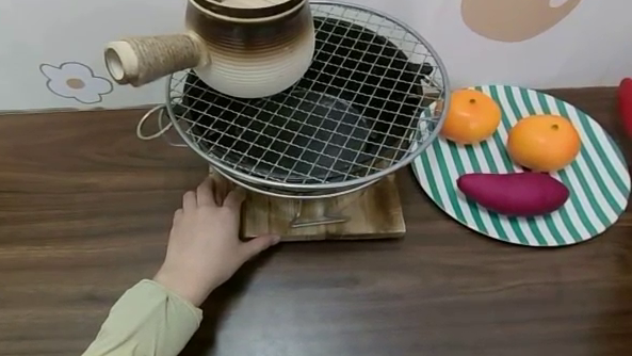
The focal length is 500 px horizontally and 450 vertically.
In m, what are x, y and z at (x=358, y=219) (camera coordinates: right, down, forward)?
(0.045, 0.049, 0.541)

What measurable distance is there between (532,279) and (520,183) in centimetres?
11.1

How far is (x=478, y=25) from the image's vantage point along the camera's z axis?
57.5 centimetres

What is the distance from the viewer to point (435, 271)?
542 millimetres

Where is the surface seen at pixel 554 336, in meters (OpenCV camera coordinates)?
(0.229, 0.169, 0.507)

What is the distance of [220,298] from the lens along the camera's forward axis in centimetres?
52.3

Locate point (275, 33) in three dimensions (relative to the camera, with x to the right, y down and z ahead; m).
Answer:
(-0.033, -0.131, 0.397)

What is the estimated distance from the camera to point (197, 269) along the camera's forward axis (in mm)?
438

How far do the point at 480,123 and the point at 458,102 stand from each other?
0.144 ft

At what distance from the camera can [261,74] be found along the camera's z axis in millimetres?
407

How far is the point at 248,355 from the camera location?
492 mm

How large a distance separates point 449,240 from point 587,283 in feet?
0.466

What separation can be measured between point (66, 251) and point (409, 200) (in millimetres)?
394

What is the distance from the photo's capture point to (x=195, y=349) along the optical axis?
496 mm

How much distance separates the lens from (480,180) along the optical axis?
0.558 metres

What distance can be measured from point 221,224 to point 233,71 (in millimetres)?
164

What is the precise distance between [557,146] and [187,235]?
413 millimetres

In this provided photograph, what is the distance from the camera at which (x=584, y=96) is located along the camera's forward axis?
0.680 metres
